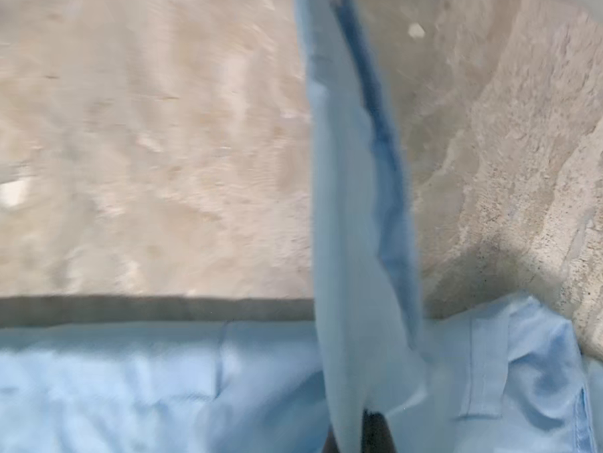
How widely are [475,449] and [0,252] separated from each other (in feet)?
0.938

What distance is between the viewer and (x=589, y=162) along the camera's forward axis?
0.747 feet

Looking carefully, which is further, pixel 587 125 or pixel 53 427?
pixel 53 427

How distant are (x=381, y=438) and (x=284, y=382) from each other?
17.3cm

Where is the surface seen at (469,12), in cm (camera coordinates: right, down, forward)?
(9.1, -10.8, 22.3)

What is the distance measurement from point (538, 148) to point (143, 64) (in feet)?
0.734

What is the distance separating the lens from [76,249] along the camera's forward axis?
280 mm

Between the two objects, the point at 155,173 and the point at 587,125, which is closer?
the point at 587,125

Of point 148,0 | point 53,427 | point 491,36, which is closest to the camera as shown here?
point 491,36

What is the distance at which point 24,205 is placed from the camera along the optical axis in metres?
0.280

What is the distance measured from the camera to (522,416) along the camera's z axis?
0.235 metres

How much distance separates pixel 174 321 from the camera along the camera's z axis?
272mm

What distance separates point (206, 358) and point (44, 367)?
0.286 ft

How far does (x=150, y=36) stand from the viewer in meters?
0.252

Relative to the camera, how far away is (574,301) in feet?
0.795

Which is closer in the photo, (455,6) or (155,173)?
(455,6)

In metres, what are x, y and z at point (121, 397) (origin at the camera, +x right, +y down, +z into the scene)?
(-0.093, 0.083, 0.261)

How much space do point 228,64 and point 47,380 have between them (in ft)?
0.613

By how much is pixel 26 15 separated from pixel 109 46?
0.161ft

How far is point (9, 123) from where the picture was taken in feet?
0.893

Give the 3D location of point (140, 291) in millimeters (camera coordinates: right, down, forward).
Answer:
(-91, 34, 279)

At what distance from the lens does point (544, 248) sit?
0.240 metres

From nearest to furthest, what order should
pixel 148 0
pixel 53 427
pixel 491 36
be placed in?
1. pixel 491 36
2. pixel 148 0
3. pixel 53 427
